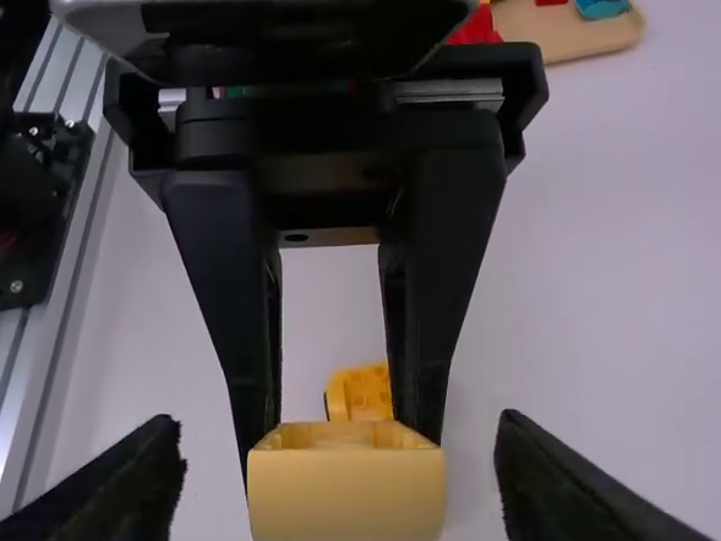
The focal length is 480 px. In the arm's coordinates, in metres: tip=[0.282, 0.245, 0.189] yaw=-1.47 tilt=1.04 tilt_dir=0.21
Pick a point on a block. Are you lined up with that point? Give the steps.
Block: pixel (345, 495)
Spot straight below the gripper: (338, 439)
Gap right in the image ~ 0.004 m
Gap up in the image ~ -0.012 m
Image right, in the arm's axes = (cos(yaw), sin(yaw)) = (cos(-1.47), sin(-1.47)) = (0.101, -0.995)
Image up, in the arm's axes = (-sin(yaw), cos(yaw)) = (0.995, 0.101)
Move = gap right * image right + gap up * image up = 0.004 * (0.101, -0.995) + (-0.012) * (0.995, 0.101) = (-0.012, -0.005) m
Goal = tip + move = (0.282, 0.245) + (-0.012, -0.005) = (0.270, 0.240) m
Distance to move = sqrt((-0.012)**2 + (-0.005)**2) = 0.013 m
Lined up (within 0.02 m)? 0.013 < 0.02, so yes
